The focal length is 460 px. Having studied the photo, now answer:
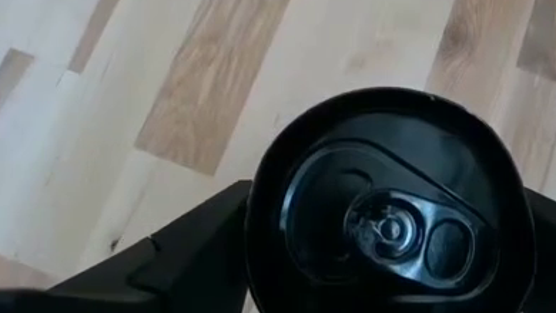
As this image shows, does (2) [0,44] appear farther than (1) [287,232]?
Yes

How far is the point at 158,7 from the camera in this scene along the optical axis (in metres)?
0.266

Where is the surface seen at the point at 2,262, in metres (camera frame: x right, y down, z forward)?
(-0.137, 0.053, 0.254)

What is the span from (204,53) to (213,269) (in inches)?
7.70

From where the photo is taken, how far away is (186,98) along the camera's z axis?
25.7 centimetres

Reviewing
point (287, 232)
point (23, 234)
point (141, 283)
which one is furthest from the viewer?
point (23, 234)

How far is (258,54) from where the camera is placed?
25.5 centimetres

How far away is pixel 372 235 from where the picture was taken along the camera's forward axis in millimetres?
86

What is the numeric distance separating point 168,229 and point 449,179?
0.052 meters

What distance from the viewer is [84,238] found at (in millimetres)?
251

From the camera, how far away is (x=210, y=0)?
26.3 centimetres

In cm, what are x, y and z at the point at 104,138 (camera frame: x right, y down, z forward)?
(-9.1, -1.0, 25.8)

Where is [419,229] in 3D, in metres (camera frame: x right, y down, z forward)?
(0.026, 0.014, 0.085)

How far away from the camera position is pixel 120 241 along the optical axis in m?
0.249

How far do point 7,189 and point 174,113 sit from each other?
0.094 meters

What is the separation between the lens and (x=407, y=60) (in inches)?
9.69

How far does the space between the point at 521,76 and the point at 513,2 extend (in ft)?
0.146

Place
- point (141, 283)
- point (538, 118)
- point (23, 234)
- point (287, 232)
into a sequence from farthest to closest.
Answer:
point (23, 234), point (538, 118), point (287, 232), point (141, 283)

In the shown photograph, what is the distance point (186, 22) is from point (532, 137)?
0.200 metres

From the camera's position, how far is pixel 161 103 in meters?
0.258

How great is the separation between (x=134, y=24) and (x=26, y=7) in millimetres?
64

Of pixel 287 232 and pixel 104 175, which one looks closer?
pixel 287 232

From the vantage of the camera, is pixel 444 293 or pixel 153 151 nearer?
pixel 444 293
